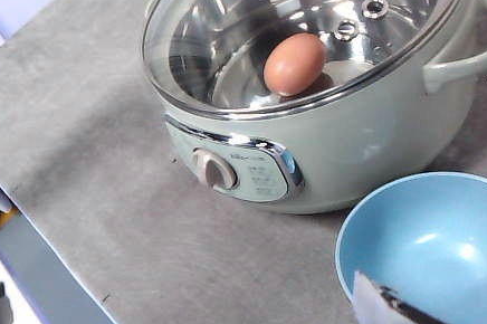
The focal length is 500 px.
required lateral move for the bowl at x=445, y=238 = right
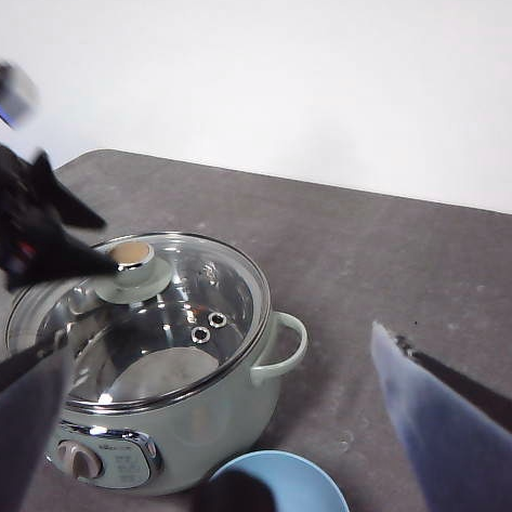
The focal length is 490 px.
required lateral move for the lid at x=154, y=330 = left
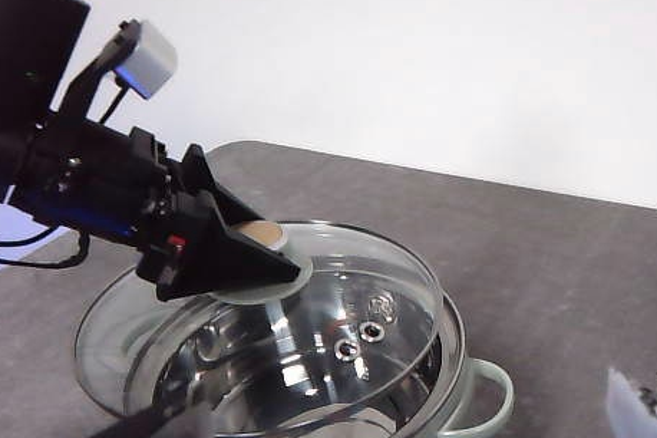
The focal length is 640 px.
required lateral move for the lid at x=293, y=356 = left
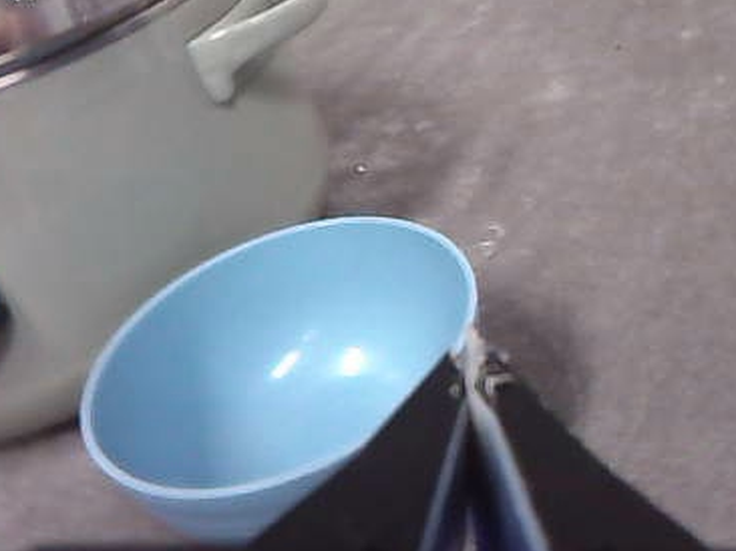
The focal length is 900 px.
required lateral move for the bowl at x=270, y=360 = left
